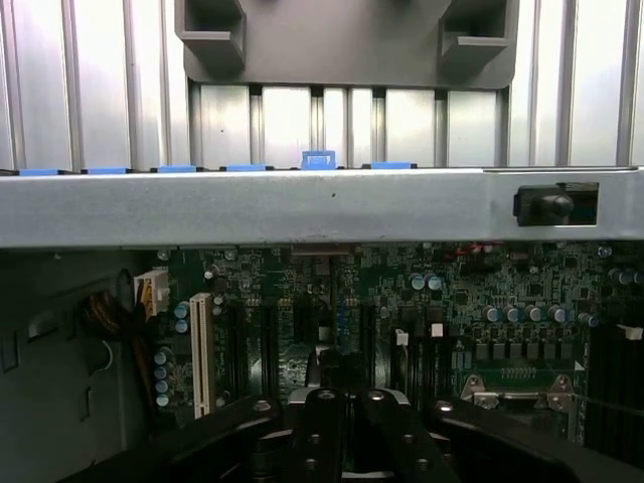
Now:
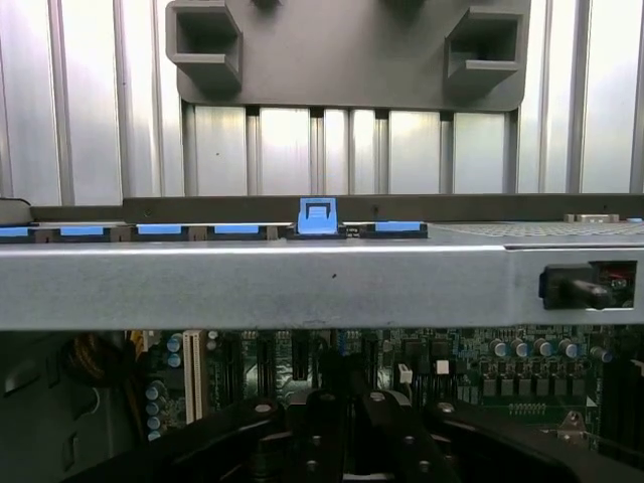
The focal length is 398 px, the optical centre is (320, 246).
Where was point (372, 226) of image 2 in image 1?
[368, 165]
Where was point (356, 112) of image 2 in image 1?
[355, 91]
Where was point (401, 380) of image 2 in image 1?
[398, 343]
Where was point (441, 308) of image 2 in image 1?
[427, 223]
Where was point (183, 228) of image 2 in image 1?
[198, 168]
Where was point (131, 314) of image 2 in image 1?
[155, 231]
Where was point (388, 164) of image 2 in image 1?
[385, 140]
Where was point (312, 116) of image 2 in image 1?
[312, 95]
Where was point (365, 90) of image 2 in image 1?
[363, 68]
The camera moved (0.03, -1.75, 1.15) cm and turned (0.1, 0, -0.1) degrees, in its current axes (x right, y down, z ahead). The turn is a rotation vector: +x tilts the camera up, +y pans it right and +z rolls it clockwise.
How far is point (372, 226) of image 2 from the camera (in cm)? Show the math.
Same point in image 1: (368, 165)
Lens distortion: small
Corrected for the turn = (368, 165) rotated by (-0.1, 0, 0.1) degrees = (368, 166)
Disparity in y = 166 - 226 = -60 px
Pixels from centre = 166 - 246 = -80 px
Depth = (focal length · move down - pixels from centre · move ahead) / disparity = (398 · (-1.75) - (-80) · 1.15) / (-60) = (-696.5 - (-92)) / (-60) = -604.5 / (-60) = 10.1 cm
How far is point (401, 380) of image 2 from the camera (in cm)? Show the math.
Same point in image 1: (398, 343)
Lens distortion: small
Corrected for the turn = (398, 343) rotated by (-0.1, 0, 0.1) degrees = (398, 344)
Disparity in y = 344 - 380 = -36 px
Pixels from centre = 344 - 246 = 98 px
Depth = (focal length · move down - pixels from centre · move ahead) / disparity = (398 · (-1.75) - 98 · 1.15) / (-36) = (-696.5 - 112.7) / (-36) = -809.2 / (-36) = 22.5 cm
